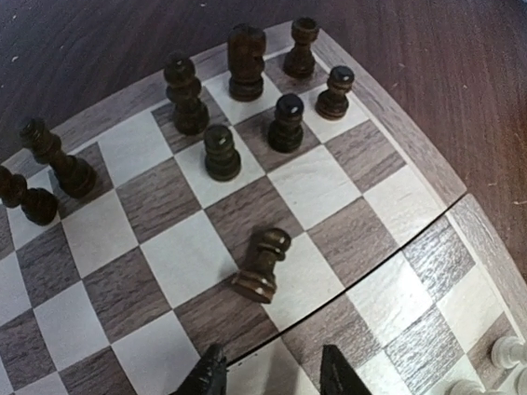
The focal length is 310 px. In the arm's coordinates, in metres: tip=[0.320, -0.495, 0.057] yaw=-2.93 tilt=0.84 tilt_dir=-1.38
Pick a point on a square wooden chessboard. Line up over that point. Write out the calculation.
Square wooden chessboard: pixel (93, 308)
Going straight down, the gripper lands at: (273, 355)
Error right in the image ≈ -0.073 m
Error up in the image ≈ 0.013 m
Image right, in the arm's axes = (cos(yaw), sin(yaw)) = (cos(-2.93), sin(-2.93)) = (-0.978, -0.210)
Image up, in the arm's axes = (-sin(yaw), cos(yaw)) = (0.210, -0.978)
Move = error right · image right + error up · image up = -0.073 · (-0.978, -0.210) + 0.013 · (0.210, -0.978) = (0.074, 0.003) m
Target = tip + move = (0.320, -0.495) + (0.074, 0.003) = (0.394, -0.492) m
Length of the move = √(0.074² + 0.003²) = 0.074 m
Lined up before the move (within 0.02 m)? 0.074 ≥ 0.02, so no
